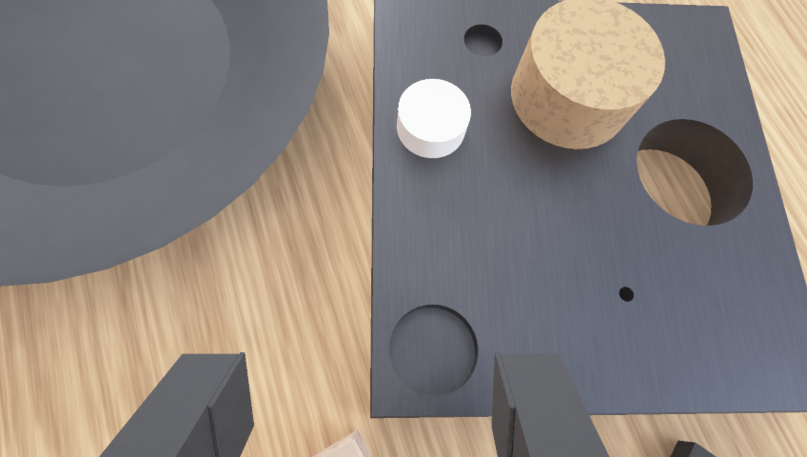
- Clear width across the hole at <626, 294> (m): 0.005
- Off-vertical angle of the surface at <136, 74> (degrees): 90
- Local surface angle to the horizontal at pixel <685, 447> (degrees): 90
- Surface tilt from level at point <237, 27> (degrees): 24
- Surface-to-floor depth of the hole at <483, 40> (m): 0.005
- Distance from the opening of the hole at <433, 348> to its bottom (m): 0.005
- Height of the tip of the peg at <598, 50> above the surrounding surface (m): 0.024
